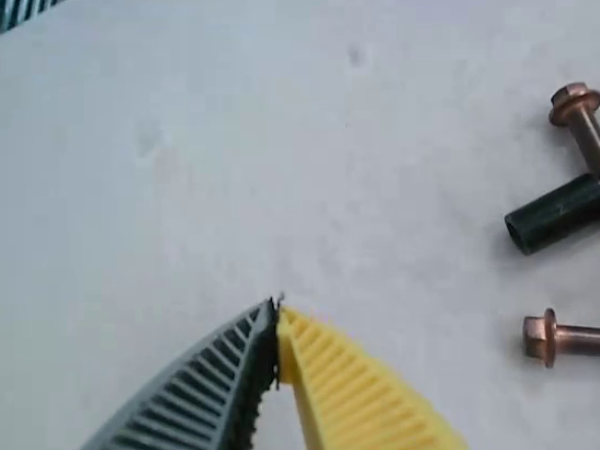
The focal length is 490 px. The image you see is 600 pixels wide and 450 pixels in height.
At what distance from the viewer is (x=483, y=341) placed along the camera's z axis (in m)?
0.194

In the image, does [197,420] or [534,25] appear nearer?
[197,420]

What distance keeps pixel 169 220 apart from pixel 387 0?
18.4 cm

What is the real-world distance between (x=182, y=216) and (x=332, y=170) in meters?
0.099

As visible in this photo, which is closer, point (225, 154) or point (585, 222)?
point (585, 222)

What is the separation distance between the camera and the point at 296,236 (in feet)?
0.828

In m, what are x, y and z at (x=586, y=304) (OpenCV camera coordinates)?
(0.108, 0.030, 0.184)

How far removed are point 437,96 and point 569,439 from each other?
0.161 metres

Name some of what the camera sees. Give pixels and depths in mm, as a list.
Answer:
- sleeve (559, 214): 188 mm
- bolt (590, 339): 173 mm

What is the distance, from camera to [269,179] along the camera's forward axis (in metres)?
0.275

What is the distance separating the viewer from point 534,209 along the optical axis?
0.632 feet

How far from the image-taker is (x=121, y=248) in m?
0.314

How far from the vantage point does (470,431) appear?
0.186m

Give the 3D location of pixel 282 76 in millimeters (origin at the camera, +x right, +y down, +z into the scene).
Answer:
(-11, -90, 304)

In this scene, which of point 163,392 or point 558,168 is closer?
point 163,392

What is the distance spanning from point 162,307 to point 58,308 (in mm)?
84

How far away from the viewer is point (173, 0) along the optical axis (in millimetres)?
403

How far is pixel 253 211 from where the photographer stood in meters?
0.272
